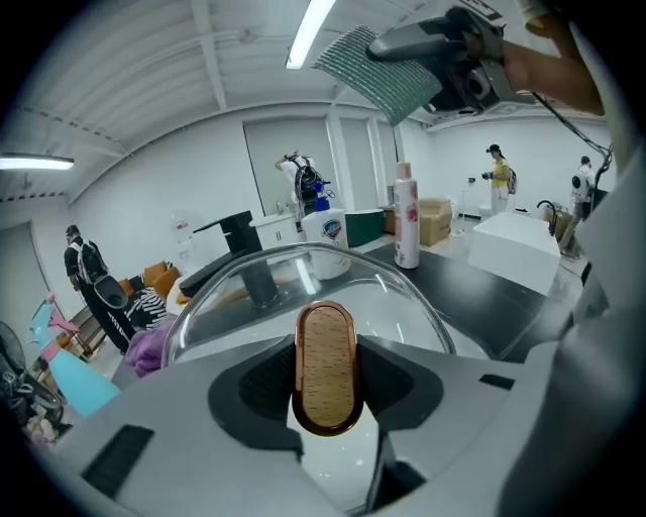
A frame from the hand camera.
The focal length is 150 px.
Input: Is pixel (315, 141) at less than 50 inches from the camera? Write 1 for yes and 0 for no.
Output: 0
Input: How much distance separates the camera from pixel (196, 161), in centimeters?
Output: The depth is 176.9 centimeters.
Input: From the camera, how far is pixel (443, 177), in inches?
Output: Maybe 124.2 inches.
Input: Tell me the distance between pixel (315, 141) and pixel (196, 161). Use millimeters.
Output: About 2107 millimeters apart.
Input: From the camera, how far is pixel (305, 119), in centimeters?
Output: Its depth is about 223.7 centimeters.
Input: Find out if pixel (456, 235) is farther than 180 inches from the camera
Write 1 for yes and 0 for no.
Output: 0
